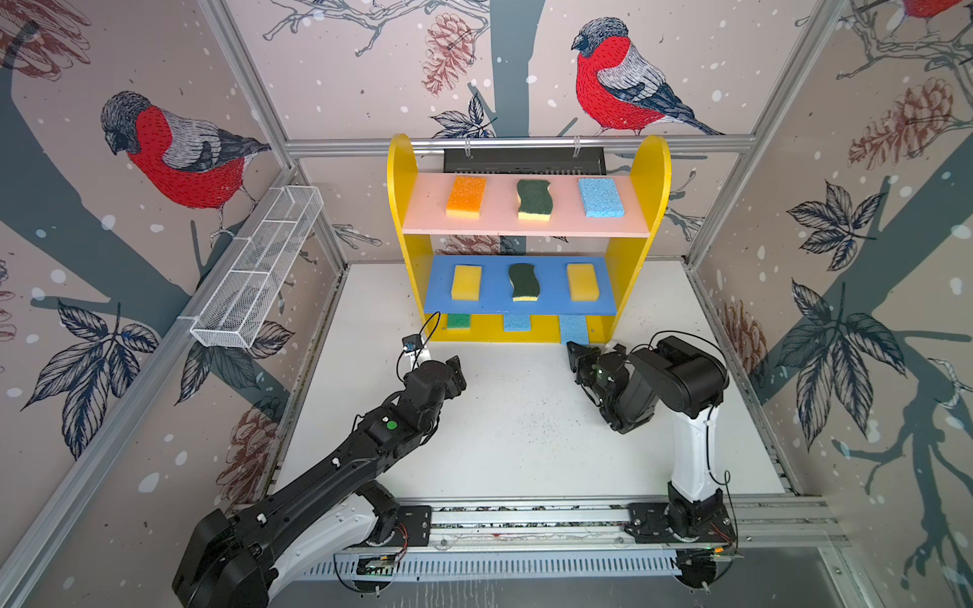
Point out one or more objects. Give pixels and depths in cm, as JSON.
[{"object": "orange topped yellow sponge", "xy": [466, 193], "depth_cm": 76.8}, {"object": "green topped yellow sponge", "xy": [456, 321], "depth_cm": 104.0}, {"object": "yellow sponge", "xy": [465, 285], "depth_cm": 95.3}, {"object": "yellow sponge front", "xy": [584, 287], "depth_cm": 95.0}, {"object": "black vent grille", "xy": [523, 161], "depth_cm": 93.8}, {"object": "white wire mesh basket", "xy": [238, 308], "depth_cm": 72.1}]
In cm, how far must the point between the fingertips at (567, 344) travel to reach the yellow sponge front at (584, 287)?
16.9
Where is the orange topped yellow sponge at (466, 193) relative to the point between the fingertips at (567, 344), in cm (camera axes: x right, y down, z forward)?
-25.5, -34.8, -23.5
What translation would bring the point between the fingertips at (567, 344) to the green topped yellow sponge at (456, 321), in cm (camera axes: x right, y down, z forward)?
-30.8, -6.1, 3.7
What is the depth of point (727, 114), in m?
0.903
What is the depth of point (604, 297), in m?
0.955
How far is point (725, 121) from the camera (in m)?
0.915
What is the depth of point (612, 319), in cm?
94.7
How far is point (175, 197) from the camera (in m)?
0.657
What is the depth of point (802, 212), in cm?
79.8
